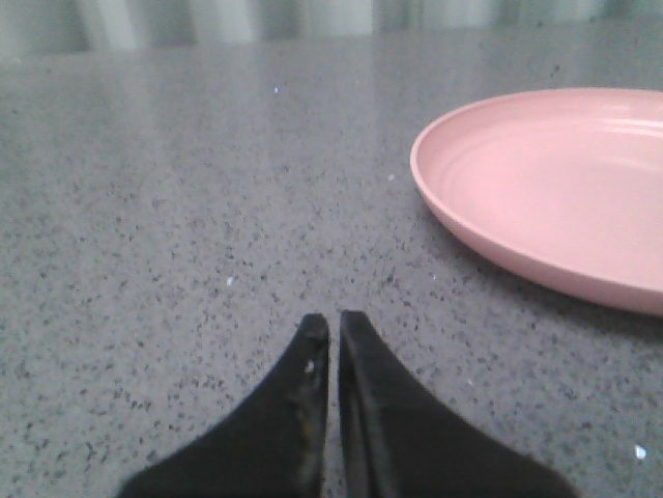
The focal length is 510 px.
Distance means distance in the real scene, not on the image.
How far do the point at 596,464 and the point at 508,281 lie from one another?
0.081m

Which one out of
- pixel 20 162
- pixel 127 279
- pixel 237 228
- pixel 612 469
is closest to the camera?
pixel 612 469

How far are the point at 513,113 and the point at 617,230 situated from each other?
10.6 centimetres

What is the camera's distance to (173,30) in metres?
0.619

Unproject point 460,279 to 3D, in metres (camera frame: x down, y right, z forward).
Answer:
(0.021, 0.054, 0.215)

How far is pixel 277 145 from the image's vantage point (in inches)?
13.70

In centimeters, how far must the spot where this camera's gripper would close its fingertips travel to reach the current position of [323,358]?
2.6

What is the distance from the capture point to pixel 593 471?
142 mm

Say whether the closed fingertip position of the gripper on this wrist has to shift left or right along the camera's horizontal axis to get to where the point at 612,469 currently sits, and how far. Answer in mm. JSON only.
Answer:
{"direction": "right", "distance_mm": 78}

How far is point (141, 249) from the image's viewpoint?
9.68 inches

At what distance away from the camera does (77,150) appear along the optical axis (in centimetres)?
35.4

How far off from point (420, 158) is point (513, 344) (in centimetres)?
10.5

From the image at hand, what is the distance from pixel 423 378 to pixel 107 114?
1.167 feet

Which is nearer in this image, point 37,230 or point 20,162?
point 37,230

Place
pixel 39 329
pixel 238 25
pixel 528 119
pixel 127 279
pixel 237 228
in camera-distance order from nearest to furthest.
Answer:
pixel 39 329, pixel 127 279, pixel 237 228, pixel 528 119, pixel 238 25

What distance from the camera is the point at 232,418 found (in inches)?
2.75

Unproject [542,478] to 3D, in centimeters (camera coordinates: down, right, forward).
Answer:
(2.6, 2.2, 5.4)

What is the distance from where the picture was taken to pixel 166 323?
20.0 centimetres

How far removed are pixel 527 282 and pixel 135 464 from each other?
15.7 cm

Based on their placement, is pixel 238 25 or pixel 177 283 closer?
pixel 177 283

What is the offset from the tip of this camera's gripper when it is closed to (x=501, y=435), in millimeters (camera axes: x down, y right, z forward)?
(28, 51, 37)

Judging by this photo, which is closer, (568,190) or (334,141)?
(568,190)

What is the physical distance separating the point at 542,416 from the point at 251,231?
15.4 cm

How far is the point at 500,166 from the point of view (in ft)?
0.940

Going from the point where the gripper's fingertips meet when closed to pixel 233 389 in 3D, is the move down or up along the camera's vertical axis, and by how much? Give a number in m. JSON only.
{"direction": "down", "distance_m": 0.021}

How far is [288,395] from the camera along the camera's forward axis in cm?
7.6

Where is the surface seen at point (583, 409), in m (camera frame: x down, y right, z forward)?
(0.056, 0.078, 0.159)
